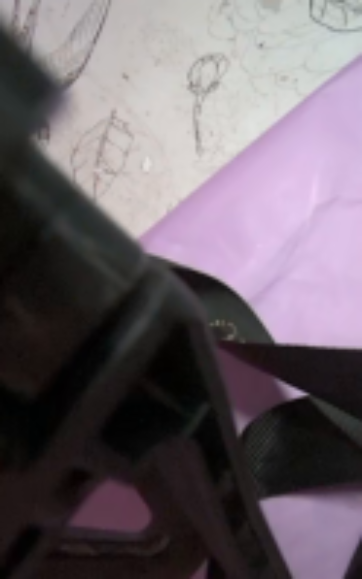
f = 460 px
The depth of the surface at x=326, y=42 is 21.0 centimetres.
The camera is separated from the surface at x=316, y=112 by 16.6 centimetres.
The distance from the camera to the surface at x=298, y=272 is 14.3 centimetres.
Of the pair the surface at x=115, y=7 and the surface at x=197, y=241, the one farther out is the surface at x=115, y=7.
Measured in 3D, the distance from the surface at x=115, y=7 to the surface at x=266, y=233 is 20.0 centimetres.
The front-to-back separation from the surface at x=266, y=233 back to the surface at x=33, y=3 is 18.2 centimetres.
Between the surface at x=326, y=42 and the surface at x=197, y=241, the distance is 11.2 centimetres.
